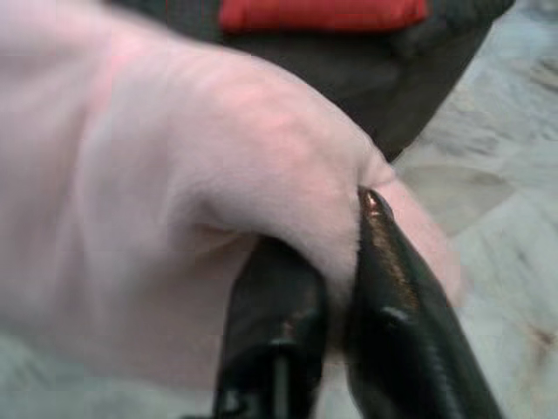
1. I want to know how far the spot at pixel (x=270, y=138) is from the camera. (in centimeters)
That's 6.2 centimeters.
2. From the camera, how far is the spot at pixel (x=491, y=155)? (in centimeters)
I'd estimate 115.2 centimeters.
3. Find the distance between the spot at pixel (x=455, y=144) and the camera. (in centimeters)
It's 117.2 centimeters away.
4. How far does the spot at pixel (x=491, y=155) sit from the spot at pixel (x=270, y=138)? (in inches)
The distance is about 51.2 inches.
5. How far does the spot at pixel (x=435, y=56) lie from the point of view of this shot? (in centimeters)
Its depth is about 74.6 centimeters.
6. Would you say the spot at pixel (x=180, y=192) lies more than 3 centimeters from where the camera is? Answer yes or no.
yes
